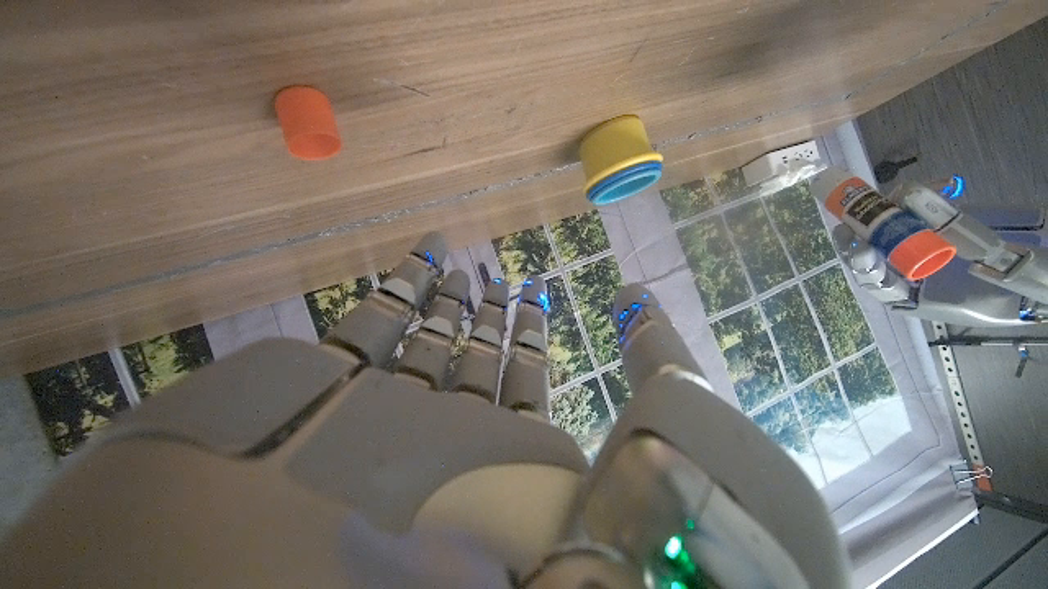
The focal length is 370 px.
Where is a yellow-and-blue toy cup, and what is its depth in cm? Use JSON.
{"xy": [623, 159], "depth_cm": 34.5}
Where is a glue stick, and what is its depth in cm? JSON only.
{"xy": [885, 221], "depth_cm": 25.4}
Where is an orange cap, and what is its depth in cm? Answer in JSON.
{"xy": [305, 123], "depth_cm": 18.8}
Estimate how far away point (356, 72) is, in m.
0.193
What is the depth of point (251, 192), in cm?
26.8
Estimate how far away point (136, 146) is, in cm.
19.2
